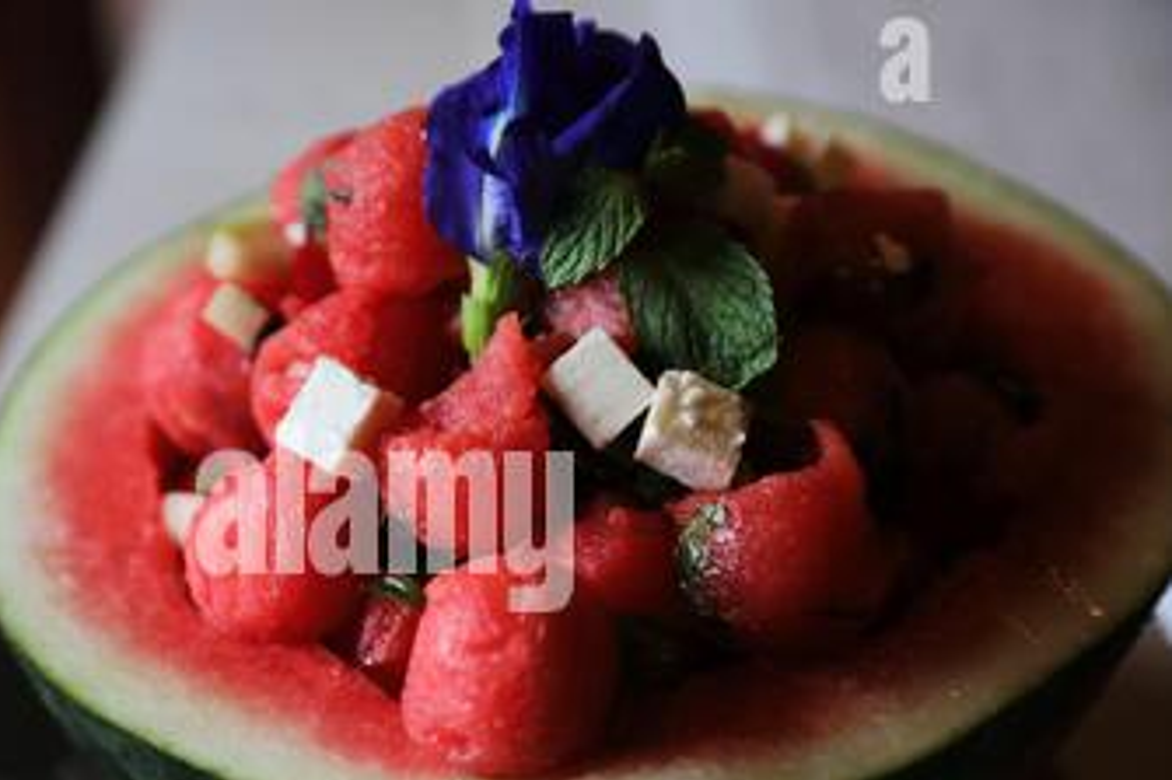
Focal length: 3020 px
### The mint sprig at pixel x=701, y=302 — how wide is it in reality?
2.2cm

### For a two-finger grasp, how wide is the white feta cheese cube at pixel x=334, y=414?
1.4cm

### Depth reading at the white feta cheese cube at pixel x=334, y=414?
47.4cm

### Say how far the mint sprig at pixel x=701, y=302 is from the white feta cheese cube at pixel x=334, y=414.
6.0cm

